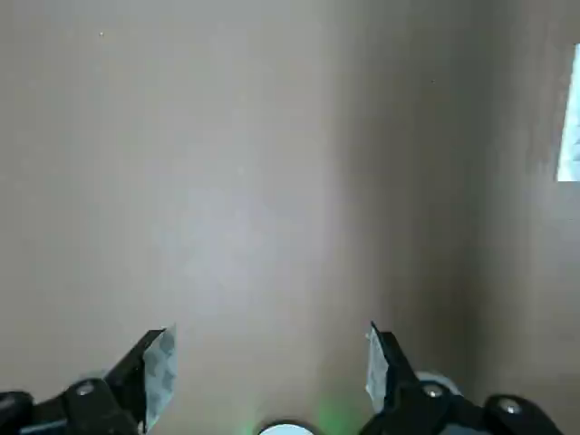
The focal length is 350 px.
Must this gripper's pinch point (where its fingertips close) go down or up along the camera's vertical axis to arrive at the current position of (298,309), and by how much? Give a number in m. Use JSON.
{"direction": "down", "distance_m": 0.113}

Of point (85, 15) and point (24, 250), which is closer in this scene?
point (85, 15)

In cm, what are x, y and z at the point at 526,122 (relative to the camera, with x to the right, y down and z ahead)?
(39.4, -16.7, 58.5)

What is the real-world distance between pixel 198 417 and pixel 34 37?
2.449ft

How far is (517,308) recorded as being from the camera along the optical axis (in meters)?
0.654

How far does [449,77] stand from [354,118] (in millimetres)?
166

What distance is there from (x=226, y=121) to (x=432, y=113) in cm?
34.6

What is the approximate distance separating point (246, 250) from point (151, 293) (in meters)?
0.197

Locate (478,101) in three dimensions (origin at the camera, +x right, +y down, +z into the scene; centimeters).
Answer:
(31.1, -20.2, 57.9)

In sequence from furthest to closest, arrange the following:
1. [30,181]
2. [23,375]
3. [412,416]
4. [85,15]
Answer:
[23,375], [30,181], [85,15], [412,416]

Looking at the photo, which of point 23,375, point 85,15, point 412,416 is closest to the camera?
point 412,416

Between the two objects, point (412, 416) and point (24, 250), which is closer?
point (412, 416)

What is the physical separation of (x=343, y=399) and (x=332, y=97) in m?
0.573

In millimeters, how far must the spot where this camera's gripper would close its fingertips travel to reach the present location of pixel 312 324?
531

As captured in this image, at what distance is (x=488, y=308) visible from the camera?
2.147 ft

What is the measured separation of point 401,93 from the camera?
0.579m

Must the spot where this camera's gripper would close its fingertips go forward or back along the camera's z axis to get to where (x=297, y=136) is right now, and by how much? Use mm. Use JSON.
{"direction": "forward", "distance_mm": 439}

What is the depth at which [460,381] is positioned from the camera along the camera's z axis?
68.6cm

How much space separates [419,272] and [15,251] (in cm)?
74.0

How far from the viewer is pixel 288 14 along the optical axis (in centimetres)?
55.6

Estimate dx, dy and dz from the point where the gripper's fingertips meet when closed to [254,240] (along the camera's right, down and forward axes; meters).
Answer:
(-0.059, -0.018, 0.477)

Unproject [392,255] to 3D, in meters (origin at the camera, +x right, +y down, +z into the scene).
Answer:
(0.183, 0.059, 0.636)

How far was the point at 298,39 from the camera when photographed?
0.564 meters

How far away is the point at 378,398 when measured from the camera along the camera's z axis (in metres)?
0.134

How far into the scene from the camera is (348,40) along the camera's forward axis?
56.3 cm

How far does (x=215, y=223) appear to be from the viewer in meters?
0.627
